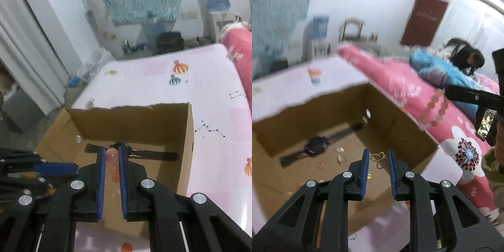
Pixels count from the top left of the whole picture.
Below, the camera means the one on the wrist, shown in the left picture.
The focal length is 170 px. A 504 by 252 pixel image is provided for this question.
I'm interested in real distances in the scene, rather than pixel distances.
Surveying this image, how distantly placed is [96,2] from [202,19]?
1213 millimetres

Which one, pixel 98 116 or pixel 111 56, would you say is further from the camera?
pixel 111 56

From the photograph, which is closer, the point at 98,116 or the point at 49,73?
the point at 98,116

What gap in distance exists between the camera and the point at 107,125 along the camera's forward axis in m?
0.376

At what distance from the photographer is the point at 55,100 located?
1.537m

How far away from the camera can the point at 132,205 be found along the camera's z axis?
0.239 ft

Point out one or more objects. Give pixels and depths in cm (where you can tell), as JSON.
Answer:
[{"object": "bed", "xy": [217, 99], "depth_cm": 37.9}, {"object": "cardboard box", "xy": [184, 149]}, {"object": "pink bead bracelet", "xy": [112, 160]}]

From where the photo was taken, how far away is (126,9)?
1.620 meters

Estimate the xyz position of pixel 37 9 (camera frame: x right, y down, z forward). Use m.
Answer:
(-0.902, -1.195, 1.260)

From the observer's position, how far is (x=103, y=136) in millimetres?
414

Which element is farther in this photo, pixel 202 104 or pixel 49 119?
pixel 49 119

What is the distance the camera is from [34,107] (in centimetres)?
148.5

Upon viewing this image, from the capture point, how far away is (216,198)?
0.240m

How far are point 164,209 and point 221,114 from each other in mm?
352

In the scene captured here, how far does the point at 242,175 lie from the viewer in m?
0.238

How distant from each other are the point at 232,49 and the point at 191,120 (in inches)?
16.24

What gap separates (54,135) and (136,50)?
1856 millimetres

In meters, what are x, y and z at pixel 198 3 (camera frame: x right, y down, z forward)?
(0.828, -1.290, 1.350)
